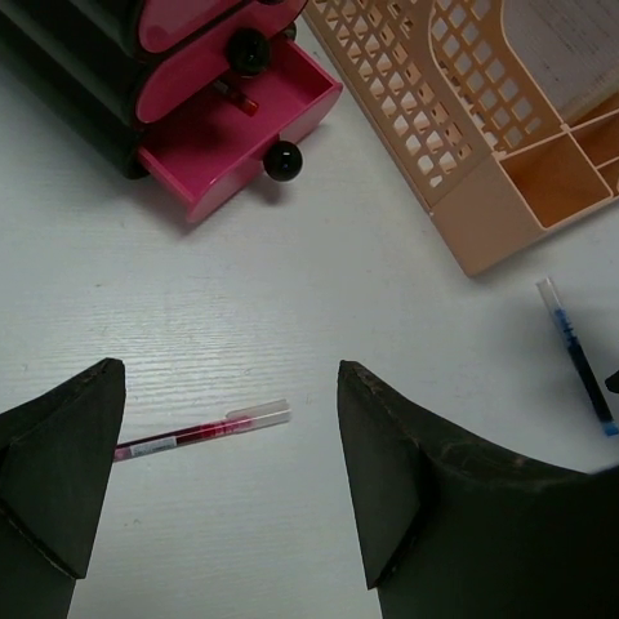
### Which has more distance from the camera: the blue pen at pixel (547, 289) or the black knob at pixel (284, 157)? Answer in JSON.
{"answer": "blue pen"}

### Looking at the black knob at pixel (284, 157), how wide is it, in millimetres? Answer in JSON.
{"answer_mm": 29}

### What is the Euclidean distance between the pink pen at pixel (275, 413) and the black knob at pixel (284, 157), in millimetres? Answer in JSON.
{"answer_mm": 189}

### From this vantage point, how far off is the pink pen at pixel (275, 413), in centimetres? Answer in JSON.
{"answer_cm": 36.1}

